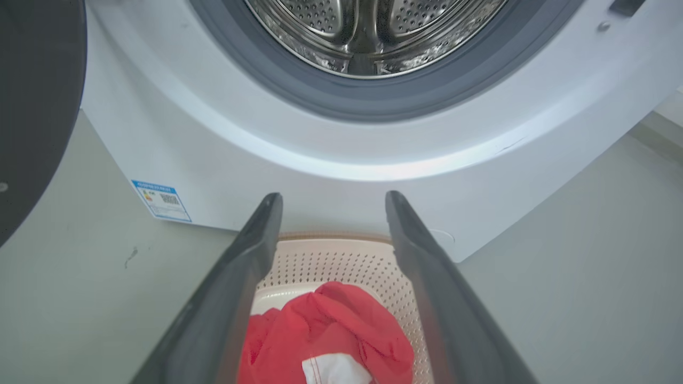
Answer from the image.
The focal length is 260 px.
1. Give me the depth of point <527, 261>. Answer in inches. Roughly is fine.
Its depth is about 24 inches.
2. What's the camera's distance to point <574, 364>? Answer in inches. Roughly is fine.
I'd estimate 19 inches.
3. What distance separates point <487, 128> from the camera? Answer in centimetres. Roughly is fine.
It's 30 centimetres away.
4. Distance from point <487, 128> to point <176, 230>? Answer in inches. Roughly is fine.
About 22 inches.
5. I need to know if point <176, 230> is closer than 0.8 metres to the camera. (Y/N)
Y
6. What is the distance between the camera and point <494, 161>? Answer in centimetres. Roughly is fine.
Roughly 32 centimetres.
